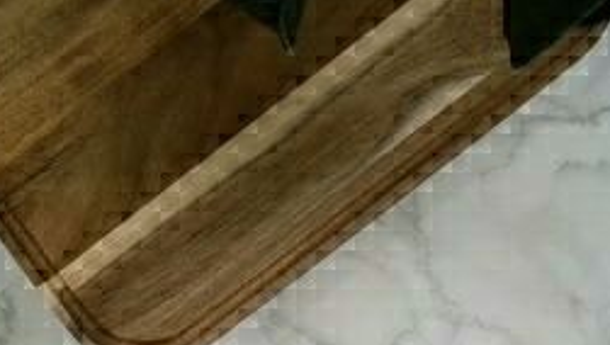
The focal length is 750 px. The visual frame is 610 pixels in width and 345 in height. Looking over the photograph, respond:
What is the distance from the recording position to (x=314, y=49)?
45.5 centimetres

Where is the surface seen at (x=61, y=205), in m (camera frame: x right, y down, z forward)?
(-0.147, 0.020, 0.445)

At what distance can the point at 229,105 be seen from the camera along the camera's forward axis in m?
0.45

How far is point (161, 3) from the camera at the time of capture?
1.527ft

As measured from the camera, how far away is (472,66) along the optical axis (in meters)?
0.45

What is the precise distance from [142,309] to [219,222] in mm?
69

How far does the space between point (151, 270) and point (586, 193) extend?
259 millimetres

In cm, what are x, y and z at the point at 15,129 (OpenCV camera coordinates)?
(-17.9, -2.6, 45.6)

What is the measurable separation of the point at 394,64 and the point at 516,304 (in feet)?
0.52

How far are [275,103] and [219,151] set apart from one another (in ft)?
0.15

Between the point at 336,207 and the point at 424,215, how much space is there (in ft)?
0.17

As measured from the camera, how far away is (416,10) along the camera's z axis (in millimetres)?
456

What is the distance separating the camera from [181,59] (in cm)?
45.9

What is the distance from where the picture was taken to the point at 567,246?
446 mm

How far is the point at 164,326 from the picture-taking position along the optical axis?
432 mm

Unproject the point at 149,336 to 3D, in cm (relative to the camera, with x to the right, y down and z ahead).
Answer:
(-9.1, 9.6, 43.2)

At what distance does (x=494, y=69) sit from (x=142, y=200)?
22.2 centimetres

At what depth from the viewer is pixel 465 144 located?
44.5 cm
